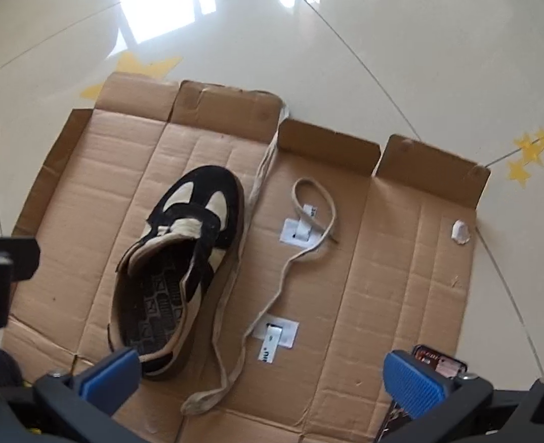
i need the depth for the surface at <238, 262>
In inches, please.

It's 16.9 inches away.

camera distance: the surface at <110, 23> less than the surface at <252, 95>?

no

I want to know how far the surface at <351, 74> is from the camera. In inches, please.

21.1 inches, roughly.

